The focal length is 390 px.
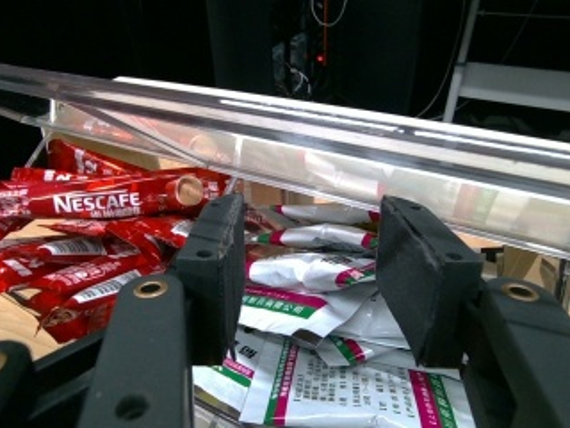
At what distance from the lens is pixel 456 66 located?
1575 mm

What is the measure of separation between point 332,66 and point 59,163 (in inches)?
66.90

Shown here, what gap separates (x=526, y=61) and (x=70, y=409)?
201.6 cm

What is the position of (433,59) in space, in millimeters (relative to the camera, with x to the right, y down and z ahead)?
(650, -674, 1691)

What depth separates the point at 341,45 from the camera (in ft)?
5.439

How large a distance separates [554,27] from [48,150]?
6.251 feet

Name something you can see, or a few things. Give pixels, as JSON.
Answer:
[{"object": "clear organizer", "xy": [366, 141]}]

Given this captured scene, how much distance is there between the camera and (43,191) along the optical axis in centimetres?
18.8

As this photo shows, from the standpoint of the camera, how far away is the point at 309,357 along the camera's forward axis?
0.157 meters

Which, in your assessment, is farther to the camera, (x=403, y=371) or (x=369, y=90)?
(x=369, y=90)

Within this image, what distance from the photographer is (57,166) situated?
224mm

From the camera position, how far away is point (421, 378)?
5.71 inches

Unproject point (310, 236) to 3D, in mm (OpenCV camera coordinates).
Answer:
(12, 10, 175)

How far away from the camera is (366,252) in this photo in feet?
0.533

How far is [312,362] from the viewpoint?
0.504 ft

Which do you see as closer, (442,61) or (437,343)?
(437,343)

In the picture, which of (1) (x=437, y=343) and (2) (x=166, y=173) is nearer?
(1) (x=437, y=343)

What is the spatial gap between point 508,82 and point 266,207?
1754mm
